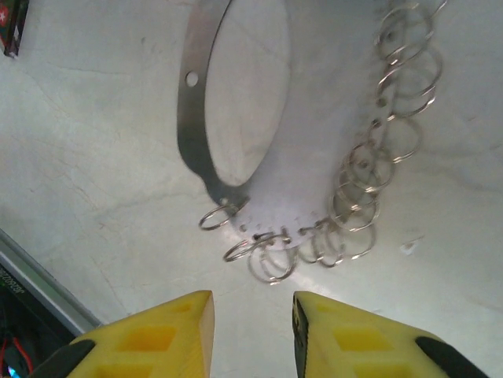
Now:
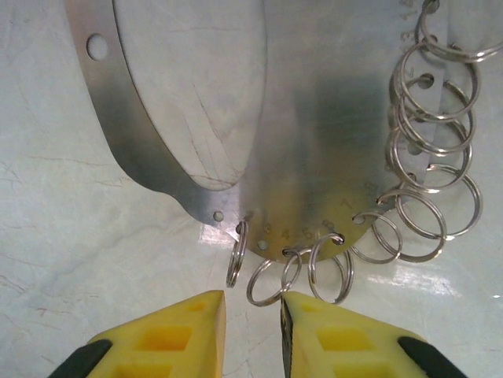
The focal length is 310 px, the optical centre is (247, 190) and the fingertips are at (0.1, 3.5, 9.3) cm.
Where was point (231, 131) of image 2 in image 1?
[251, 152]
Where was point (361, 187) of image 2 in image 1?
[309, 213]
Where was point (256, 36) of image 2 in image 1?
[281, 103]
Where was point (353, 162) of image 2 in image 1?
[309, 197]
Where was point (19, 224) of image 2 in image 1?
[109, 166]
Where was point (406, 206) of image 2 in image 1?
[331, 233]
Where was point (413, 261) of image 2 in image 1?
[324, 266]
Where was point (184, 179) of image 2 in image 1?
[212, 172]
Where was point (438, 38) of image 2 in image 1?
[375, 142]
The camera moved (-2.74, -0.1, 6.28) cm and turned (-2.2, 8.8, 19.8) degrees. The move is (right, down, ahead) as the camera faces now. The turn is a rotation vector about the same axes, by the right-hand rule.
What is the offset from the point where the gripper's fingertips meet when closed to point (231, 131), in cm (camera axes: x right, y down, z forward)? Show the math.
Same point in image 1: (251, 152)
Lens distortion: small
Without the rotation = (251, 152) rotated by (2.2, -8.8, -19.8) degrees = (188, 149)
Parallax in x = 188 - 231 = -43 px
Pixels from centre = 188 - 247 = -59 px
Depth = (focal length * move right - pixels from centre * move ahead) / parallax = (310 * (-2.74) - (-59) * 6.28) / (-43) = (-849.4 - (-370.52)) / (-43) = -478.88 / (-43) = 11.1 cm
Right of the camera = (x - centre x) * depth / focal length = (231 - 247) * 11.1 / 310 = -0.6 cm
Down from the camera = (y - centre y) * depth / focal length = (131 - 190) * 11.1 / 310 = -2.1 cm
From the fingertips = (right, down, depth) - fingertips = (-0.6, -2.1, 11.1) - (0.1, 3.5, 9.3) = (-0.7, -5.6, 1.8) cm
Would closing now pinch that exact spot? no
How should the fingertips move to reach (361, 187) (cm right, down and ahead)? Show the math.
Same point in image 1: (309, 213)
Lens distortion: small
Without the rotation = (309, 213) rotated by (2.2, -8.8, -19.8) degrees = (263, 187)
Parallax in x = 263 - 361 = -98 px
Pixels from centre = 263 - 247 = 16 px
Depth = (focal length * move right - pixels from centre * move ahead) / parallax = (310 * (-2.74) - 16 * 6.28) / (-98) = (-849.4 - 100.48) / (-98) = -949.88 / (-98) = 9.7 cm
Right of the camera = (x - centre x) * depth / focal length = (361 - 247) * 9.7 / 310 = 3.6 cm
Down from the camera = (y - centre y) * depth / focal length = (187 - 190) * 9.7 / 310 = -0.1 cm
From the fingertips = (right, down, depth) - fingertips = (3.6, -0.1, 9.7) - (0.1, 3.5, 9.3) = (3.5, -3.6, 0.4) cm
Would closing now pinch that exact spot? no
